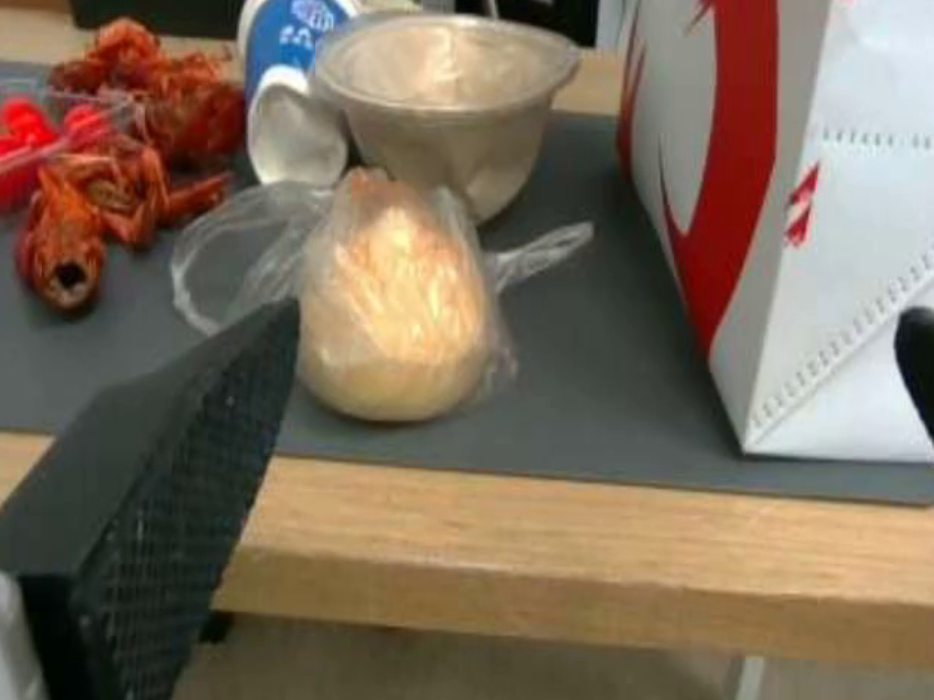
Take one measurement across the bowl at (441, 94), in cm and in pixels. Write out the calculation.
Physical size ≈ 14.2 cm
Edges: (322, 42), (541, 139)
Size in pixels = √((541 − 322)² + (139 − 42)²) = 240 px
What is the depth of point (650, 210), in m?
0.419
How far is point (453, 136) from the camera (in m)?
0.375
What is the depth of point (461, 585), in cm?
23.2
